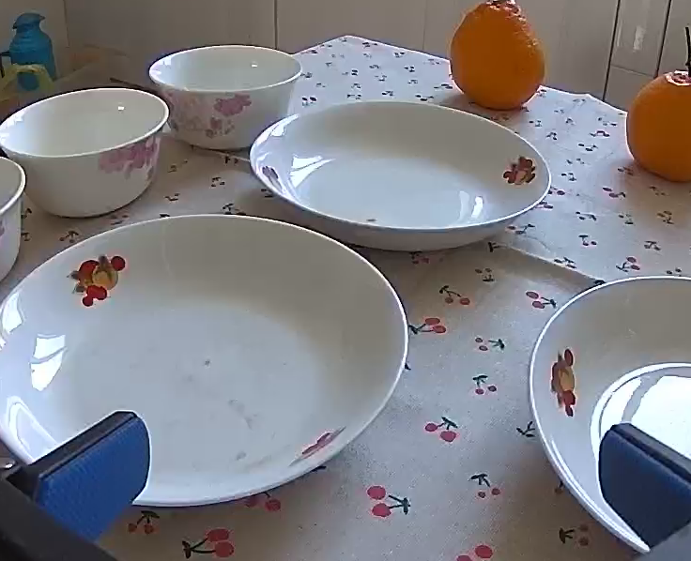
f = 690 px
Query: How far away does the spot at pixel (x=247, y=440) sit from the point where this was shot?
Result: I'd estimate 26.9 cm.
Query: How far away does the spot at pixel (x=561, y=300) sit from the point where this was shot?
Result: I'd estimate 35.9 cm.
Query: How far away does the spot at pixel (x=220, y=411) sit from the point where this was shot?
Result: I'd estimate 28.1 cm.
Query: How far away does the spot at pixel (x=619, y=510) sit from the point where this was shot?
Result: I'd estimate 11.4 cm.
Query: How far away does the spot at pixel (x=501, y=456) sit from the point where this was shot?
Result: I'd estimate 27.1 cm.
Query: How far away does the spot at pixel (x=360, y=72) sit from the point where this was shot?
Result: I'd estimate 63.1 cm.
